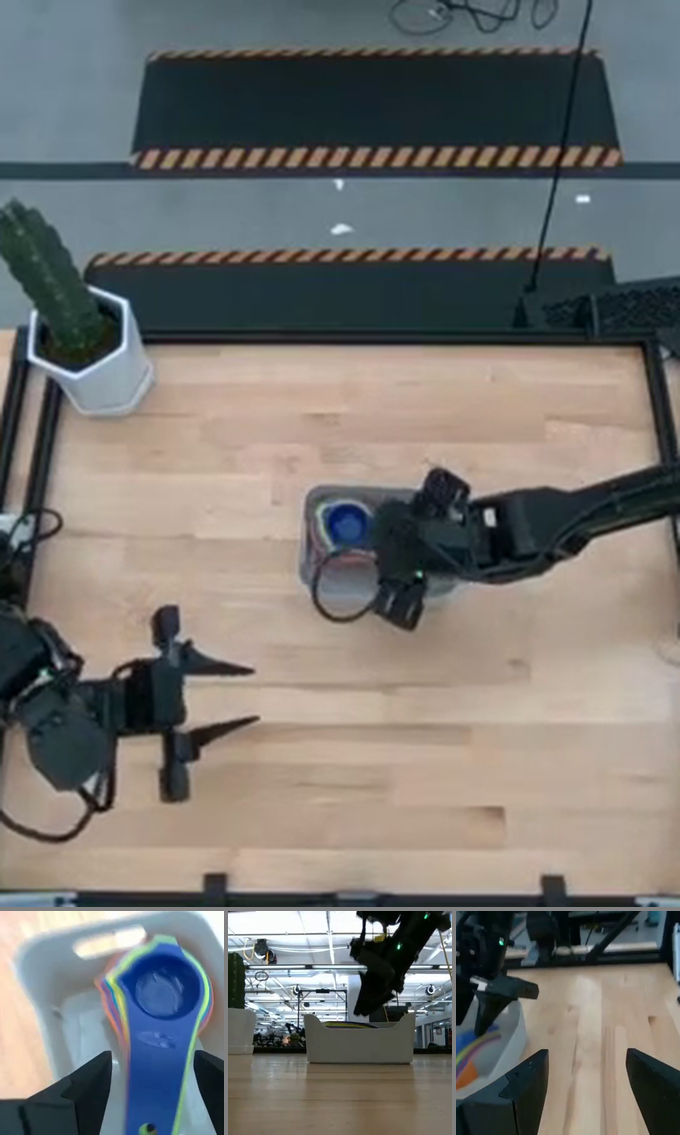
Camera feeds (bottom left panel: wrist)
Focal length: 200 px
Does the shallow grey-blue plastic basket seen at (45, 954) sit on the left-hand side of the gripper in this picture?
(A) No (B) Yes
B
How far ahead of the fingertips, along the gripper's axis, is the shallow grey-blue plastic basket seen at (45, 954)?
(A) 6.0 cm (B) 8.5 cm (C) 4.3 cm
C
